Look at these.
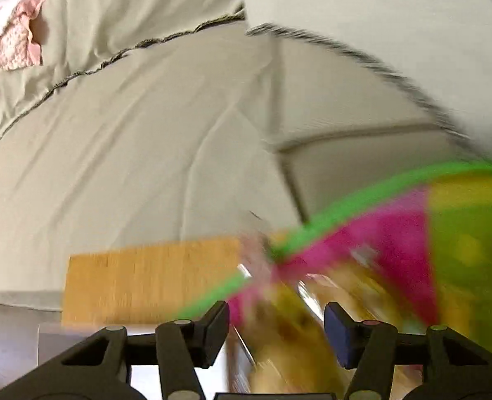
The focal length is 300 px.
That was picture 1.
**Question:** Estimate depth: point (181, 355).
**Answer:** 0.072 m

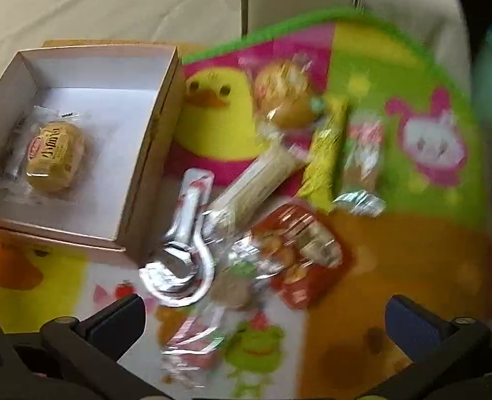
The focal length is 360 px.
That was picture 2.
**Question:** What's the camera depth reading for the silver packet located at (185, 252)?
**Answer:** 0.300 m

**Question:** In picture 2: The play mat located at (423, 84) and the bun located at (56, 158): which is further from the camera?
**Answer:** the play mat

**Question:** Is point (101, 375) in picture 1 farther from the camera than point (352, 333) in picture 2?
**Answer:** no

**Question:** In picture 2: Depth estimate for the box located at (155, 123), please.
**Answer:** 0.289 m

